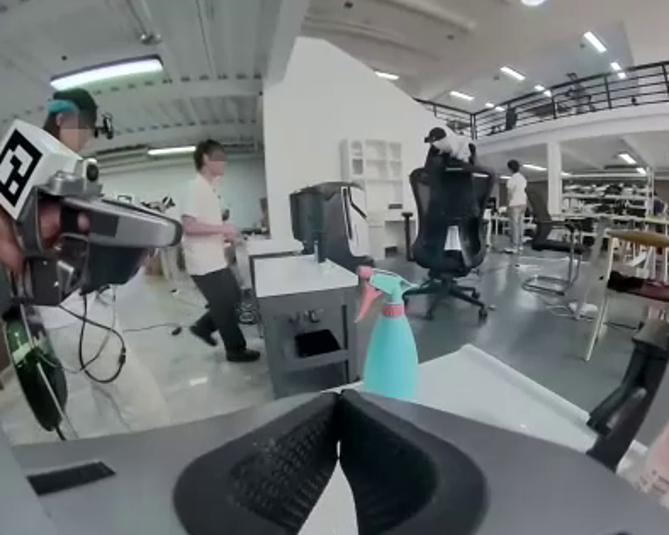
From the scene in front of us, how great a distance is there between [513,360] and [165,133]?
589.4cm

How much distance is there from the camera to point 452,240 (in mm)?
1593

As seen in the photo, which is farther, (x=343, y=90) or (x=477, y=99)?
(x=477, y=99)

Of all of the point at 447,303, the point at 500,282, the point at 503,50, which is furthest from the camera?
the point at 503,50

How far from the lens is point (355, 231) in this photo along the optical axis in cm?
285.0

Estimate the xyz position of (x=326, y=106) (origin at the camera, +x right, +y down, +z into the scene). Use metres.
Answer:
(-0.114, -2.379, 3.428)

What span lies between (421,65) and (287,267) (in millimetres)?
8366

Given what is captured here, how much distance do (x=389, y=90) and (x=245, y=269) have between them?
12.321 feet

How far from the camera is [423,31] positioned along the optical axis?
5.29 metres

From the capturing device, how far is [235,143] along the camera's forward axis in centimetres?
509.0

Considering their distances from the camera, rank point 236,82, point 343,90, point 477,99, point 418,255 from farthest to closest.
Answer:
point 477,99 > point 343,90 > point 236,82 > point 418,255

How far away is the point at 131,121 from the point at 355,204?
13.608 ft

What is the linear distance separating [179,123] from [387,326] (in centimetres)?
541.2

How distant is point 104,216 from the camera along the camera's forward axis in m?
0.17

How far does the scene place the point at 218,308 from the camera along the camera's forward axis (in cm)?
180.4

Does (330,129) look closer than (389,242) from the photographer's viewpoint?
Yes

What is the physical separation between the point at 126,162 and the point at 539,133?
30.053ft

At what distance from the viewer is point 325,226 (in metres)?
2.70

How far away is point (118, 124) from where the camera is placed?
332.8 cm

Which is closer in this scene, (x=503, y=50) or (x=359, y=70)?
(x=359, y=70)

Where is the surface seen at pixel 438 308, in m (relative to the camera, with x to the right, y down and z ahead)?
(0.844, 0.332, 1.989)

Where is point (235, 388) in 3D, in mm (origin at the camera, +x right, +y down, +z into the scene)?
(-675, 823, 1606)

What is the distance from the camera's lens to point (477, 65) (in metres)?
5.67
